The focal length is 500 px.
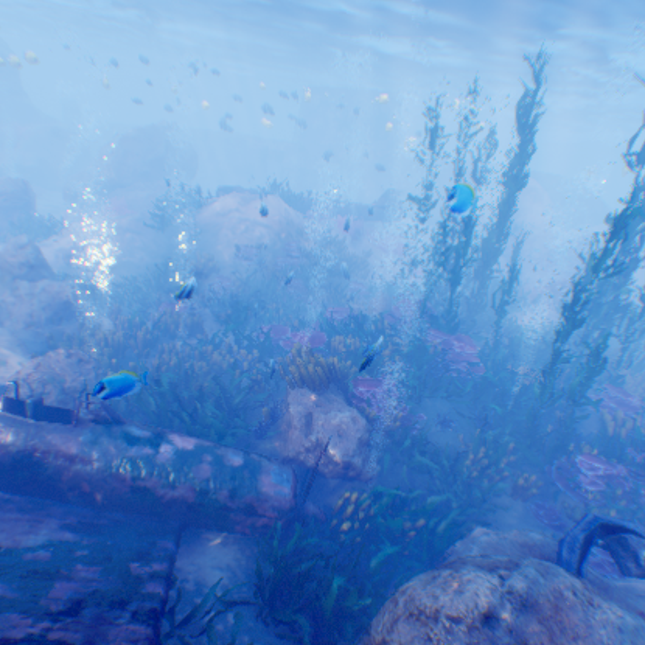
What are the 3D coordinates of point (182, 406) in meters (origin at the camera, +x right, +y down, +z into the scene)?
(-2.87, 1.77, 10.00)

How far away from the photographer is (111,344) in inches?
517

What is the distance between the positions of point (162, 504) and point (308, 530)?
2636 mm

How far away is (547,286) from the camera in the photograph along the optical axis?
2258 centimetres

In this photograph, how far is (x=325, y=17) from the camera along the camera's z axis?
30.9 meters

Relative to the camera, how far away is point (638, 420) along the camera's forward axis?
12652 millimetres

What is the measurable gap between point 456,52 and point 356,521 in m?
34.3

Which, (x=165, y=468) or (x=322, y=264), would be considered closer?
(x=165, y=468)

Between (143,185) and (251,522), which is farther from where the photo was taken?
(143,185)

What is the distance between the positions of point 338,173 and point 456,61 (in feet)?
41.9

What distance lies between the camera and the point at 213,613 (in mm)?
6376

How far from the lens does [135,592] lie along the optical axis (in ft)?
17.9

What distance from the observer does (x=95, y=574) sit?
228 inches

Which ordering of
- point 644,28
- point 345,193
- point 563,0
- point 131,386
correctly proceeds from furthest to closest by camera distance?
point 345,193 > point 644,28 > point 563,0 > point 131,386

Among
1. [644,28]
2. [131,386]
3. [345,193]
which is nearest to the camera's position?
[131,386]

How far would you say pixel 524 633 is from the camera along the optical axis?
4904 millimetres

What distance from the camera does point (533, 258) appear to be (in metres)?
30.9

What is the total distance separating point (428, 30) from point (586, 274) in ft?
70.6

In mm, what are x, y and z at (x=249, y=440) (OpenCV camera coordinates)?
(-1586, 2595, 10473)

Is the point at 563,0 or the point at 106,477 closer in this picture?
the point at 106,477

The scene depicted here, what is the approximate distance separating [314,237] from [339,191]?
22637 mm

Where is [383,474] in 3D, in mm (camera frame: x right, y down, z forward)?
(1292, 3318, 10393)

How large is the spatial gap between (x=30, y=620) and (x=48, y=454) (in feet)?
10.5
